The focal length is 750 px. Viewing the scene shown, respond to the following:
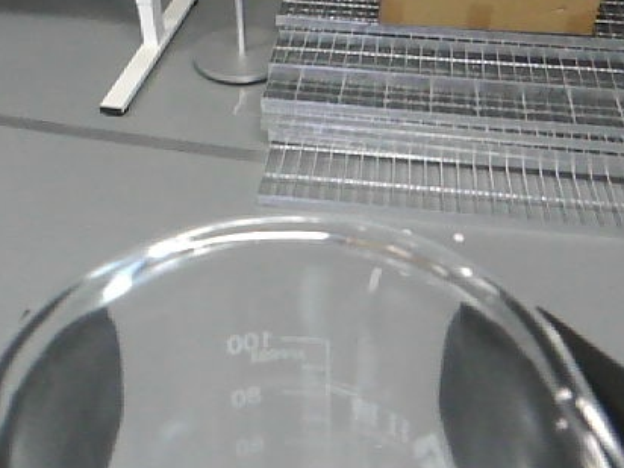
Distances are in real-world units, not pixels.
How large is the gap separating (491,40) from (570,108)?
244 mm

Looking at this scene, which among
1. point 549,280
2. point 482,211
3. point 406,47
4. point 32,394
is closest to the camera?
point 32,394

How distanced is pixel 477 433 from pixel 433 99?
164.7 cm

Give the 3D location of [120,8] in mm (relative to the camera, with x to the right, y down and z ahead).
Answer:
(-599, -706, 2270)

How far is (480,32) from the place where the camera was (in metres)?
1.746

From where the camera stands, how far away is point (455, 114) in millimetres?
1676

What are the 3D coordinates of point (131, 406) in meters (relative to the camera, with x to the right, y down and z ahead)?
(-0.032, 0.030, 0.133)

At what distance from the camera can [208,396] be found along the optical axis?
13.3 centimetres

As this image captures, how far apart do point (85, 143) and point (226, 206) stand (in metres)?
0.427

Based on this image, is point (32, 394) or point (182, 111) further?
point (182, 111)

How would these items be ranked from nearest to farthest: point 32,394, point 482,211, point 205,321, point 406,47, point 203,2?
point 32,394 → point 205,321 → point 482,211 → point 406,47 → point 203,2

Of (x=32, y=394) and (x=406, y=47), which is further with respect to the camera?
(x=406, y=47)

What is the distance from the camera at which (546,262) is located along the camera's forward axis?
1523 millimetres

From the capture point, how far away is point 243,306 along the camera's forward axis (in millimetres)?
130

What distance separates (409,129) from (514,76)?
0.291 meters

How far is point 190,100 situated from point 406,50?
57.1 cm

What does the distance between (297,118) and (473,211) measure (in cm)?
44.5

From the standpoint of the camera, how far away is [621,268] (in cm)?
151.6

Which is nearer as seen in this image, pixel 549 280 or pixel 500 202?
pixel 549 280

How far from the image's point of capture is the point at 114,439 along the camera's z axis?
0.130 m

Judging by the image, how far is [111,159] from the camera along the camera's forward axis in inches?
68.52

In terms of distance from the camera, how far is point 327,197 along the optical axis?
5.415 feet

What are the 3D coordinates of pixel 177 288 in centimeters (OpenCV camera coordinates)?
(-2.2, 0.9, 12.6)
